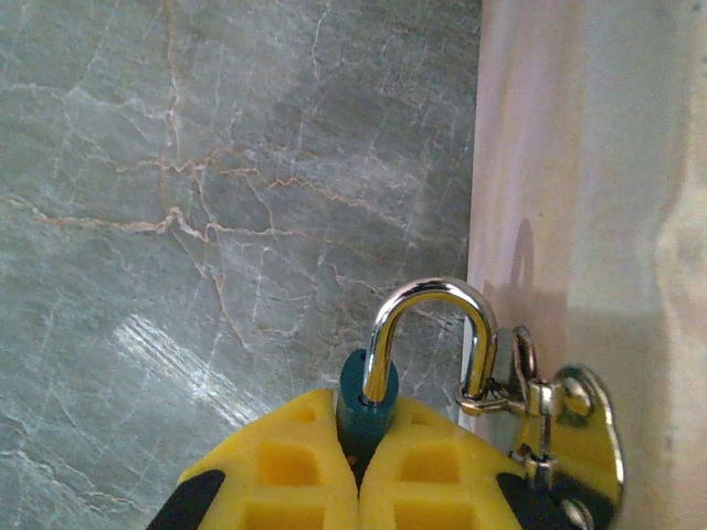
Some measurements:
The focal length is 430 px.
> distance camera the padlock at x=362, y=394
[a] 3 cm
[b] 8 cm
[b] 8 cm
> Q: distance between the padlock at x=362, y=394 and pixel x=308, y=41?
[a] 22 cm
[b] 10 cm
[b] 10 cm
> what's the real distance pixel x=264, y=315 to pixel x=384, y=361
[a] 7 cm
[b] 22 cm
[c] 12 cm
[a] 7 cm
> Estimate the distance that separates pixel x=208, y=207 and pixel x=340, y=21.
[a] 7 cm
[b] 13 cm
[a] 7 cm
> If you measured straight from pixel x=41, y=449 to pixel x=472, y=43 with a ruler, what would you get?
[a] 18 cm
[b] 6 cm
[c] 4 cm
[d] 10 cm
[a] 18 cm
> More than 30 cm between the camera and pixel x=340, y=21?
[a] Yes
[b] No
[b] No
